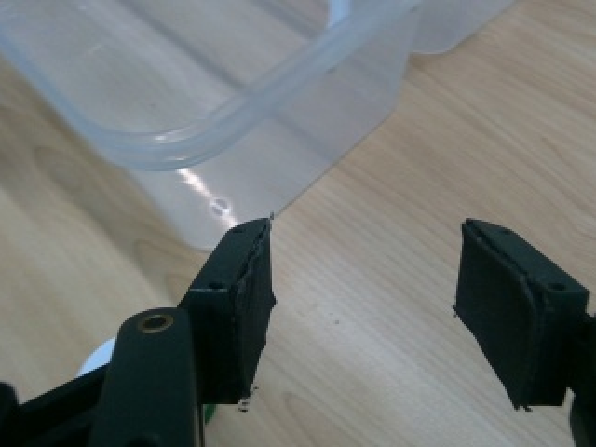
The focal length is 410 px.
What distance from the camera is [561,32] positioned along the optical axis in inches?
11.89

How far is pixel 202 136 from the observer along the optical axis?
14.2 cm

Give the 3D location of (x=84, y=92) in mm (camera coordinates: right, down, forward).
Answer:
(-143, -88, 283)

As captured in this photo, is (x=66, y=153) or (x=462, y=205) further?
(x=66, y=153)

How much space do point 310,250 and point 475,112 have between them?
152 millimetres

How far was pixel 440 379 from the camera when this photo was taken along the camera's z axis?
0.631ft

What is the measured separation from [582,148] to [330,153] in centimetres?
16.7

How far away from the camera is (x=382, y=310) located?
0.684 ft

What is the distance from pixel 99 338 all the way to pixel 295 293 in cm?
9.9

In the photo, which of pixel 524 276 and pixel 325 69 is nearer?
pixel 524 276

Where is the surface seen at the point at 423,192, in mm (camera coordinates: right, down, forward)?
(76, -19, 240)

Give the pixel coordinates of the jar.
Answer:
[97,360]

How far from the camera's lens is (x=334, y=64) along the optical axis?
16.4 cm

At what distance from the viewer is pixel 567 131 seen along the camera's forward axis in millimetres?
258

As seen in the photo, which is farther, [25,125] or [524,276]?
[25,125]

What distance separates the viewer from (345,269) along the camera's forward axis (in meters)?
0.22

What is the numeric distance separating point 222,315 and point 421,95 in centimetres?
24.9

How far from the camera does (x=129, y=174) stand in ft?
0.83
